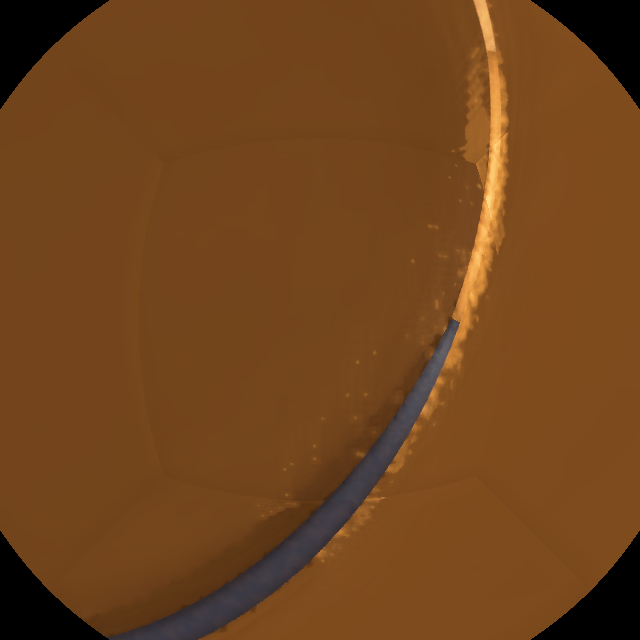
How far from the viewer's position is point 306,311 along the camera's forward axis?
0.123m

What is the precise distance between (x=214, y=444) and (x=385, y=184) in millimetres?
192

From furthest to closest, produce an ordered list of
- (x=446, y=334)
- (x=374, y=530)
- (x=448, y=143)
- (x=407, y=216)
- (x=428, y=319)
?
(x=446, y=334) > (x=428, y=319) > (x=448, y=143) > (x=407, y=216) > (x=374, y=530)

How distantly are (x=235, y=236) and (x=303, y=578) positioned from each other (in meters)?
0.417

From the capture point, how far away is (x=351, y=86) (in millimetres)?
74

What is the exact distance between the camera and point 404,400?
1006mm

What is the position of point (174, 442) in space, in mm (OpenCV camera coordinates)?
(-66, 56, 80)

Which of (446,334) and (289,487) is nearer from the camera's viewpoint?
(289,487)

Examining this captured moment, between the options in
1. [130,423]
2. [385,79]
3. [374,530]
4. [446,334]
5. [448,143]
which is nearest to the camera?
[130,423]

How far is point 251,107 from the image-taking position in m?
0.052

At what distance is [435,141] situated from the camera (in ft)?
0.598

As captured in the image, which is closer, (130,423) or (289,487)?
(130,423)

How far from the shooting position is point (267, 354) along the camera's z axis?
4.37 inches

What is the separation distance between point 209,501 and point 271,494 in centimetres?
10.4

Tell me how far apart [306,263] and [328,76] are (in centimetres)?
9.6

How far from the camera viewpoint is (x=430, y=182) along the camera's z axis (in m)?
0.207

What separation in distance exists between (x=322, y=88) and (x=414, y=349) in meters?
0.541

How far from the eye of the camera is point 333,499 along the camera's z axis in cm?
58.8

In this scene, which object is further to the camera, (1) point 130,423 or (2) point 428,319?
(2) point 428,319

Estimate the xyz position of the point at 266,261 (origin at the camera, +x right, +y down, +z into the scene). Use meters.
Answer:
(-0.021, -0.023, 0.089)

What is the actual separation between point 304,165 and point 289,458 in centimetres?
22.3

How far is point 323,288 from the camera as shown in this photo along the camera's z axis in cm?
12.7

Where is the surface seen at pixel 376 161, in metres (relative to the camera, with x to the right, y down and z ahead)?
(0.035, -0.099, 0.117)
